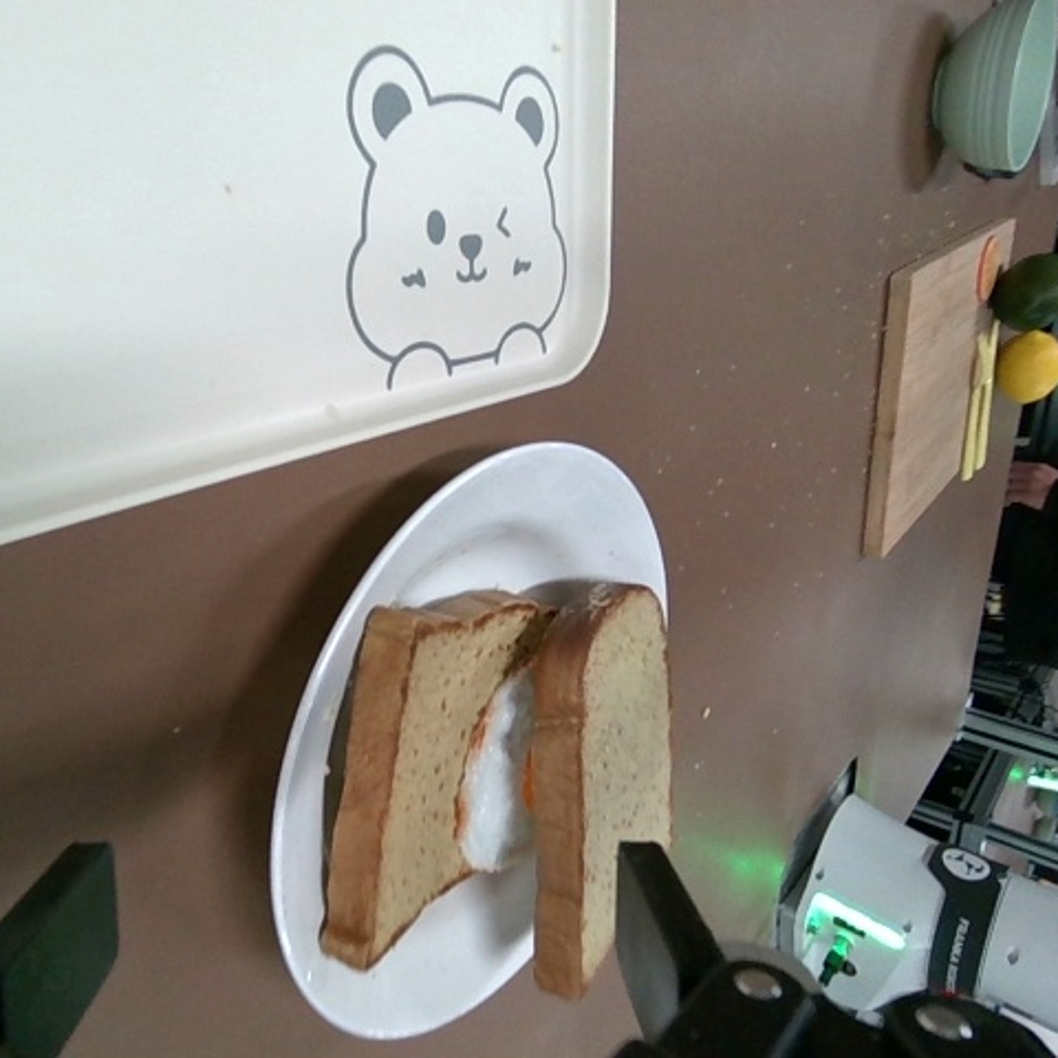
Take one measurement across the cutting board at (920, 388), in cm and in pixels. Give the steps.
Actual size ≈ 26.6 cm
Endpoints: (881, 556), (955, 243)
Size in the image = √((955 - 881)² + (556 - 243)²) = 322 px
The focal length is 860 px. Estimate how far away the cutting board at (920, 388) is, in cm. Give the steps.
Distance = focal length × actual size / size in the image = 860 × 26.6 / 322 = 71.0 cm
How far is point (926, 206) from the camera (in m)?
0.670
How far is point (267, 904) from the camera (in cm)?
28.1
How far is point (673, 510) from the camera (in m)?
0.444
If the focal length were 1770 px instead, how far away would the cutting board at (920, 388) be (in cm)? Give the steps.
Distance = focal length × actual size / size in the image = 1770 × 26.6 / 322 = 146.2 cm
